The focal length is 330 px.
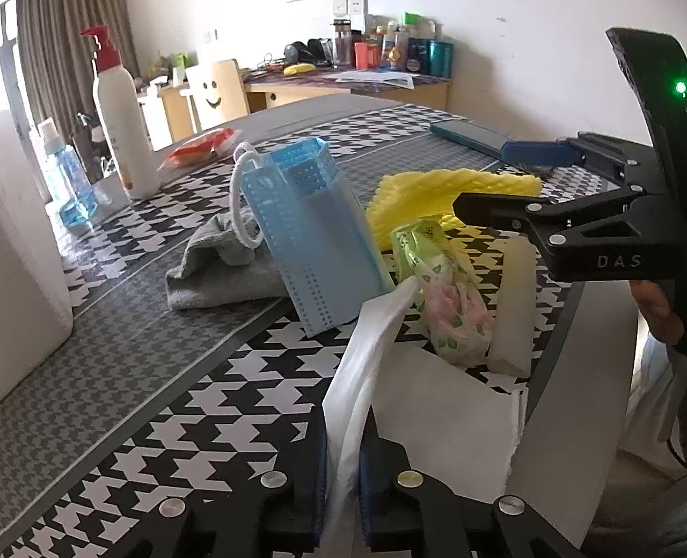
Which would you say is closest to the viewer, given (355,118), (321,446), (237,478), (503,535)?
(503,535)

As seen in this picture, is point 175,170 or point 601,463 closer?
point 601,463

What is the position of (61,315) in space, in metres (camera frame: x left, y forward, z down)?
(0.176, 0.150, 0.014)

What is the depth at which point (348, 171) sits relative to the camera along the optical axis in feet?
0.984

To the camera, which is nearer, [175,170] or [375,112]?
[175,170]

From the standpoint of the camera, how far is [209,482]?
0.341 ft

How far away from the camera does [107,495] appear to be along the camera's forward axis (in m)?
0.092

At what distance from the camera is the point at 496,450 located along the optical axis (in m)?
0.110

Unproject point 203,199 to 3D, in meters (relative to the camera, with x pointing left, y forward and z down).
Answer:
(0.125, 0.275, -0.075)

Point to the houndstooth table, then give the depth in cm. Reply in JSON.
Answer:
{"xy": [166, 440], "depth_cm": 11.6}

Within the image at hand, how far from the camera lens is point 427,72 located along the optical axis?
1.016 metres

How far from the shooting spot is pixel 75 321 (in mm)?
170

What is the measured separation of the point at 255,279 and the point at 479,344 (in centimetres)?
11.1

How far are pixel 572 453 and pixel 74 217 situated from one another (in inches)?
18.08

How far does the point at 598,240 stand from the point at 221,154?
0.366 m

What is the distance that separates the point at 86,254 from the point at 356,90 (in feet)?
2.246

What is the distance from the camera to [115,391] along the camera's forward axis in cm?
13.2

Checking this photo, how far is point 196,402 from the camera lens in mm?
130
